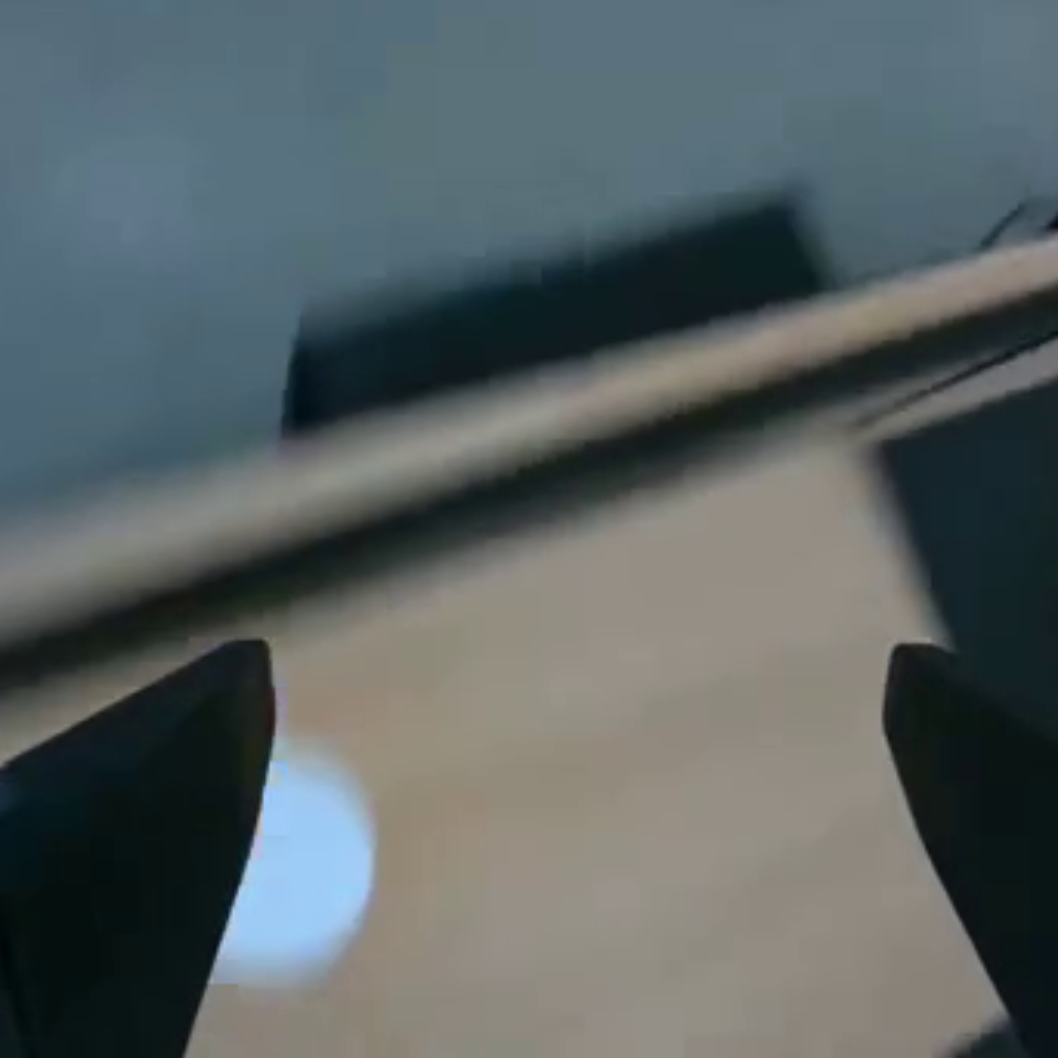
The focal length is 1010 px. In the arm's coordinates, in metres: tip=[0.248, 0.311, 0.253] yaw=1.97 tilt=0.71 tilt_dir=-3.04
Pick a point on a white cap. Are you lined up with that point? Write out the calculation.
White cap: pixel (295, 861)
Where the gripper would land if it went straight down: (365, 787)
Error right in the picture ≈ -0.023 m
Error up in the picture ≈ -0.019 m
Picture right, in the arm's axes = (cos(yaw), sin(yaw)) = (cos(1.97), sin(1.97)) = (-0.389, 0.921)
Picture up, in the arm's axes = (-sin(yaw), cos(yaw)) = (-0.921, -0.389)
Move = error right × picture right + error up × picture up = -0.023 × (-0.389, 0.921) + (-0.019) × (-0.921, -0.389) = (0.026, -0.014) m
New position = tip + move = (0.248, 0.311) + (0.026, -0.014) = (0.274, 0.297) m
Distance to move = √(0.026² + (-0.014)²) = 0.030 m
Lined up (within 0.02 m)? 0.030 ≥ 0.02, so no
